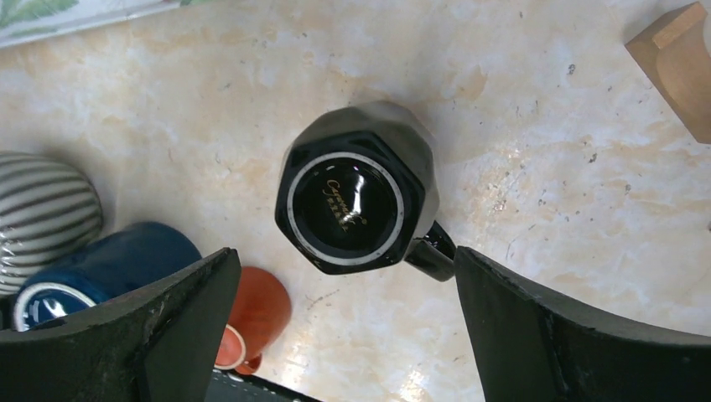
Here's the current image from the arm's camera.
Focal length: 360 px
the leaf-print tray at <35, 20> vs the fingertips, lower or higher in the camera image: Higher
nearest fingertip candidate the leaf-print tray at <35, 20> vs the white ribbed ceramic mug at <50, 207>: The white ribbed ceramic mug
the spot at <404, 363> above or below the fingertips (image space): Below
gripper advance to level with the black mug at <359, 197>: 13 mm
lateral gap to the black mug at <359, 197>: Right: 5 mm
